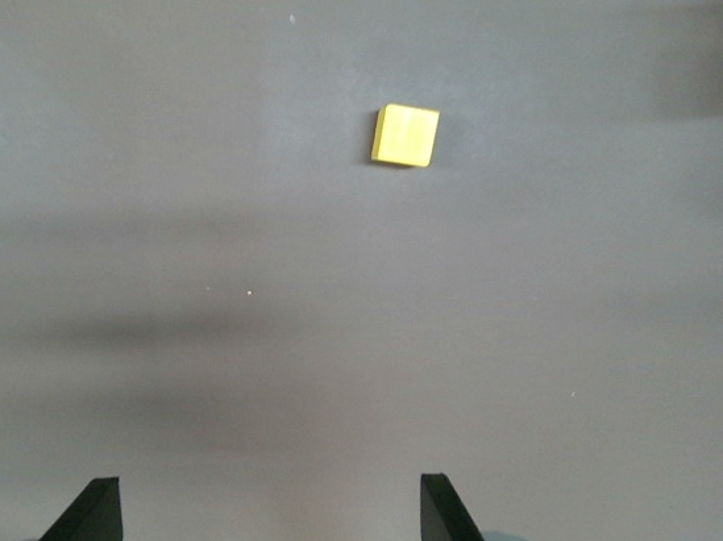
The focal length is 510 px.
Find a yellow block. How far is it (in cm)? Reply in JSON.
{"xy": [404, 132], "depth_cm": 47.0}
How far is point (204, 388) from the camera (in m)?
0.586
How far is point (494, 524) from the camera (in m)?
0.633
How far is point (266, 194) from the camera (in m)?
0.527
